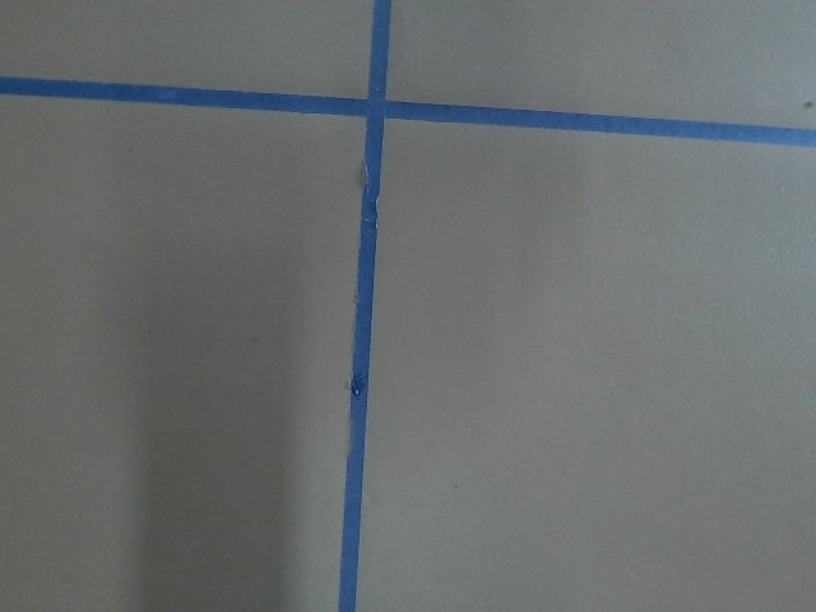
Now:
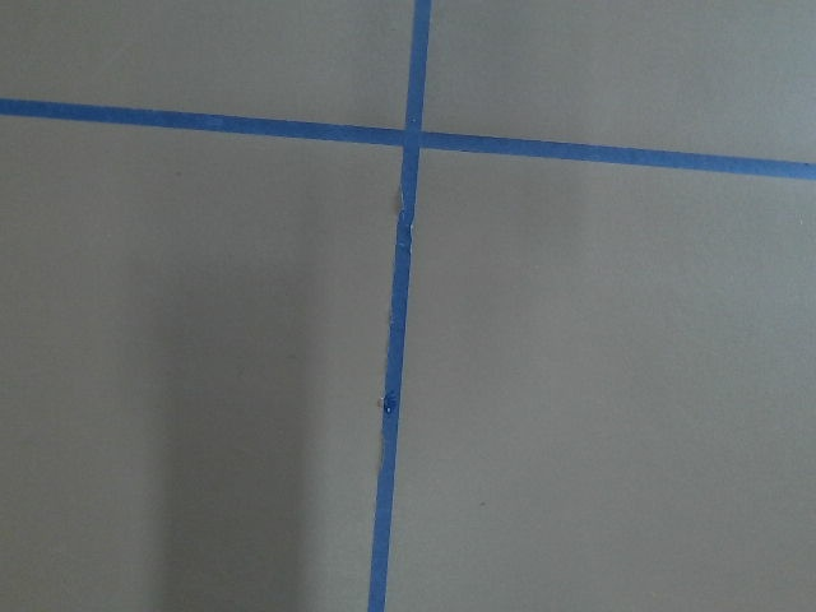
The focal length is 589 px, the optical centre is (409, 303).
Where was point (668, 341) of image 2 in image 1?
[645, 315]
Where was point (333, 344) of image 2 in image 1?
[297, 326]
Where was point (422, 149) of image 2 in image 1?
[386, 120]
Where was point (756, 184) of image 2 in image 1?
[735, 151]
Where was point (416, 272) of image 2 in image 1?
[382, 248]
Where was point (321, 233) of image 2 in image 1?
[283, 210]
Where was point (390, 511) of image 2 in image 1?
[361, 497]
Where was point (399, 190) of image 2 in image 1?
[363, 163]
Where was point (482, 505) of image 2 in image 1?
[455, 488]
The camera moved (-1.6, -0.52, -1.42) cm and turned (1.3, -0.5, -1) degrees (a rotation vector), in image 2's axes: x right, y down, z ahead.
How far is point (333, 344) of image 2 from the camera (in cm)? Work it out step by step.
Same point in image 1: (297, 326)
Lens distortion: small
With the camera's turn undone = (297, 326) rotated by (-1.3, 0.5, 1) degrees = (302, 337)
Parallax in x = 302 - 333 = -31 px
Pixels from centre = 302 - 409 = -107 px
Depth = (focal length · move right - pixels from centre · move ahead) / parallax = (589 · (-1.6) - (-107) · (-1.42)) / (-31) = (-942.4 - 151.94) / (-31) = -1094.34 / (-31) = 35.3 cm
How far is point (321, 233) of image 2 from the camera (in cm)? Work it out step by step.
Same point in image 1: (283, 210)
Lens distortion: small
With the camera's turn undone = (283, 210) rotated by (-1.3, 0.5, 1) degrees = (290, 222)
Parallax in x = 290 - 321 = -31 px
Pixels from centre = 290 - 409 = -119 px
Depth = (focal length · move right - pixels from centre · move ahead) / parallax = (589 · (-1.6) - (-119) · (-1.42)) / (-31) = (-942.4 - 168.98) / (-31) = -1111.38 / (-31) = 35.9 cm
